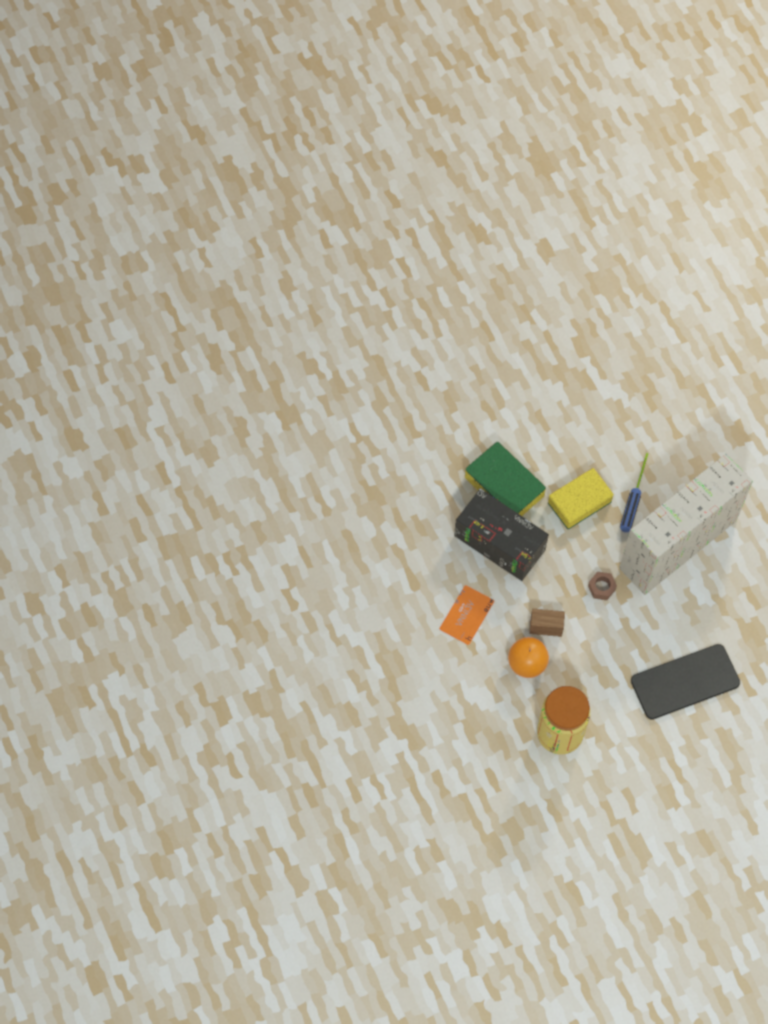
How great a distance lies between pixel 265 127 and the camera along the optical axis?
3631 millimetres

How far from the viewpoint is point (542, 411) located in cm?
342.0

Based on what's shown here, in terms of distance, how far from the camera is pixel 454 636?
10.713 feet

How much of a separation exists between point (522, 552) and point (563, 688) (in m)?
0.253

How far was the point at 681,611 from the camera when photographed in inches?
129.34

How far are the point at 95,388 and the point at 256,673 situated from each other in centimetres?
56.0

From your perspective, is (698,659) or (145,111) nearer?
(698,659)

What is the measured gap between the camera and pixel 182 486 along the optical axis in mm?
3363

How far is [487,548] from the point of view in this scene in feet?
10.767

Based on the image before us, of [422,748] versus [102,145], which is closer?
[422,748]

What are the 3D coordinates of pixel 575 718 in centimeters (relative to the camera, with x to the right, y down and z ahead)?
(28.0, 30.2, 307.9)

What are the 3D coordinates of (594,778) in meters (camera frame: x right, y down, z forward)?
(0.318, 0.402, 3.178)

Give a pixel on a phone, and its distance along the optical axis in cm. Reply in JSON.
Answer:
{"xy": [685, 681], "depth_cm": 323.1}

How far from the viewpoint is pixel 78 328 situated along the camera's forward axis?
3.474m

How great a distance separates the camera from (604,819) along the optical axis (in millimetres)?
3153

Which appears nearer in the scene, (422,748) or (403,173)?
(422,748)

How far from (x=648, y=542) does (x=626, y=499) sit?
0.212m

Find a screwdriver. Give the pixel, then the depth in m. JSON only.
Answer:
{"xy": [632, 504], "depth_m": 3.337}

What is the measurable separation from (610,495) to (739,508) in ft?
0.664
